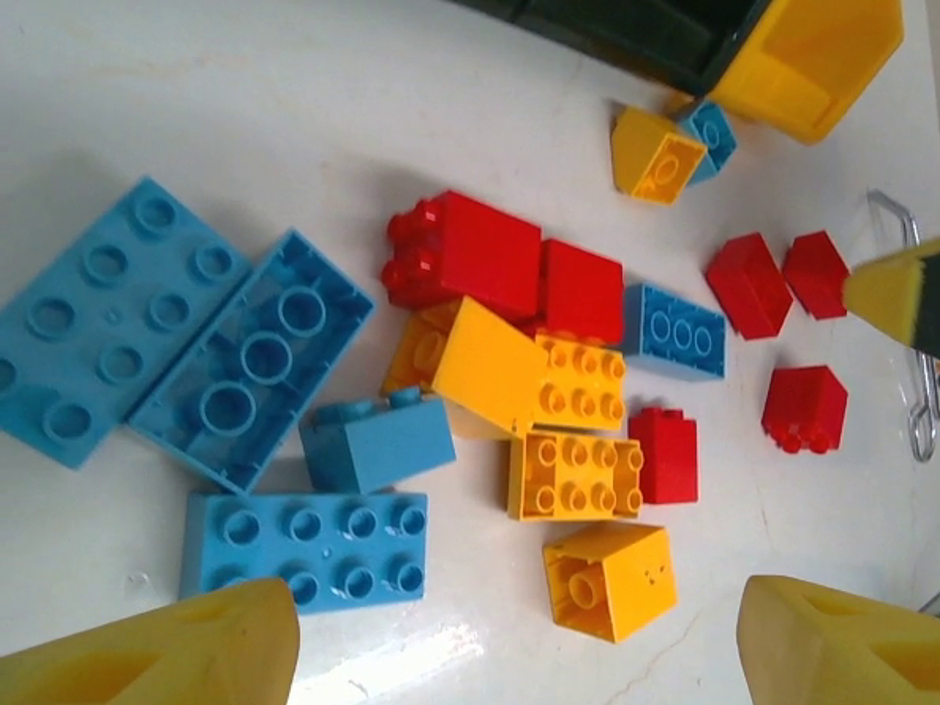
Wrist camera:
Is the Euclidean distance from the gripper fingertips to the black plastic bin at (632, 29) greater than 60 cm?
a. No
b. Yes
a.

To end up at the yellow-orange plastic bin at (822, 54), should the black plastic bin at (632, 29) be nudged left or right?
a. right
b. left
a.

